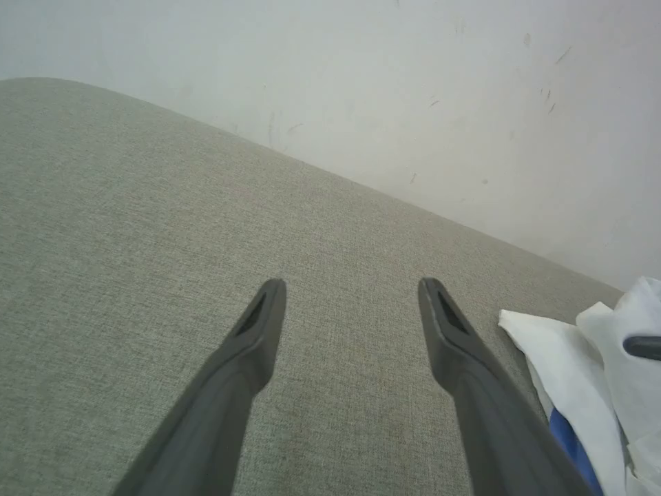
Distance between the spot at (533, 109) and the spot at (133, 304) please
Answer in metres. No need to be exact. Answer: 0.60 metres
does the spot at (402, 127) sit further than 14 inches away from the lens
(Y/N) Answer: Y
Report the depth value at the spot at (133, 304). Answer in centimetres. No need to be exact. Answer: 21 centimetres
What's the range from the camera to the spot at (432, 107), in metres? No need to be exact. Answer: 0.54 metres
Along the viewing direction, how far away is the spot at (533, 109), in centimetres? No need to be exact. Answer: 52 centimetres
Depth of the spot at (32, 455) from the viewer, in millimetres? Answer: 149 millimetres
